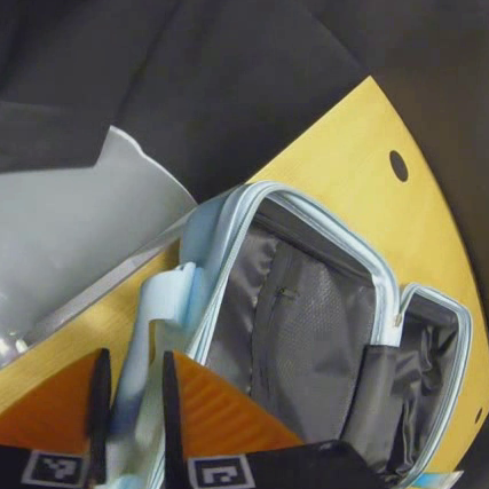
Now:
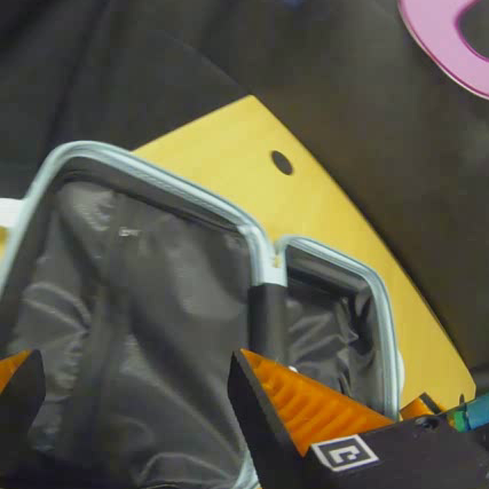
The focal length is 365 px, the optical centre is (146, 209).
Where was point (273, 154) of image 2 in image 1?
[391, 154]
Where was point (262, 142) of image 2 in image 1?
[382, 140]
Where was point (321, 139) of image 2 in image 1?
[437, 143]
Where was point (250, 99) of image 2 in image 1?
[369, 81]
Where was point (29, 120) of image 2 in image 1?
[113, 68]
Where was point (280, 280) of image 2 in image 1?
[396, 339]
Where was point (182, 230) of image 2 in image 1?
[327, 281]
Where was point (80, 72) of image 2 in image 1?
[177, 19]
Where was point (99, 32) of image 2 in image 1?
out of view
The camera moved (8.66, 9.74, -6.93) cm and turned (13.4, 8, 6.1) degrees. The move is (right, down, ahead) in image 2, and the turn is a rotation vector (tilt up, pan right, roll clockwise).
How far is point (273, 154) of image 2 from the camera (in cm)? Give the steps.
Same point in image 1: (391, 154)
Lens distortion: too large to triangulate
Depth: about 62.0 cm
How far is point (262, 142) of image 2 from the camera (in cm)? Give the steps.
Same point in image 1: (382, 140)
Lens distortion: too large to triangulate
Depth: about 62.6 cm
